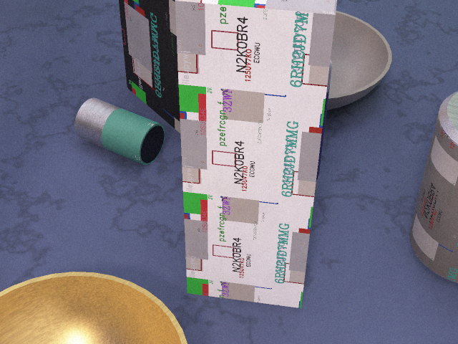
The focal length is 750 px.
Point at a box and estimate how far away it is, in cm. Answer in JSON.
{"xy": [251, 141], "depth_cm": 38.6}
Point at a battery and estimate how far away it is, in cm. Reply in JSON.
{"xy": [119, 130], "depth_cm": 55.3}
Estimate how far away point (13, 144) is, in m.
0.585
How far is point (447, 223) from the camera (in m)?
0.456
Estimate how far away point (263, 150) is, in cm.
38.9
